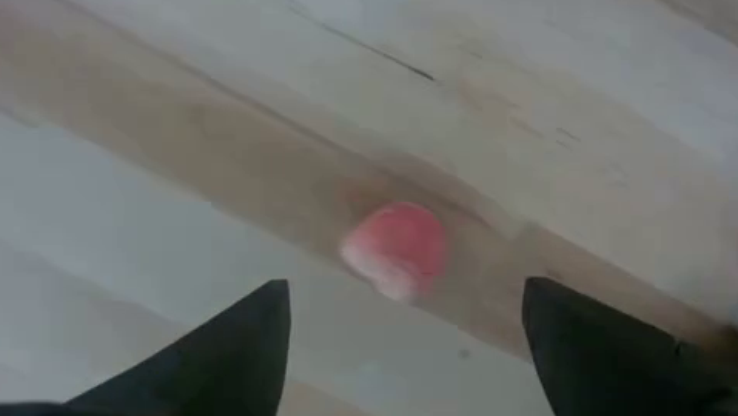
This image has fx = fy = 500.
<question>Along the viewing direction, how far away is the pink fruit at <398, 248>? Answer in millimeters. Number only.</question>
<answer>152</answer>
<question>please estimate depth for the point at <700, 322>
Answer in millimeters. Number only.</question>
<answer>171</answer>
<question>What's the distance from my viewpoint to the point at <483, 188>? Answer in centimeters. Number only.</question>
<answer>15.9</answer>
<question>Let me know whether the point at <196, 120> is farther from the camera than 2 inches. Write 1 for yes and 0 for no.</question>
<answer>1</answer>
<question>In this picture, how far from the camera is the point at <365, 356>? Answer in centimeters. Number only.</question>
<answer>17.1</answer>
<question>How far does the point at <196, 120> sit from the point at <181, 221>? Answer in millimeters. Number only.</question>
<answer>32</answer>
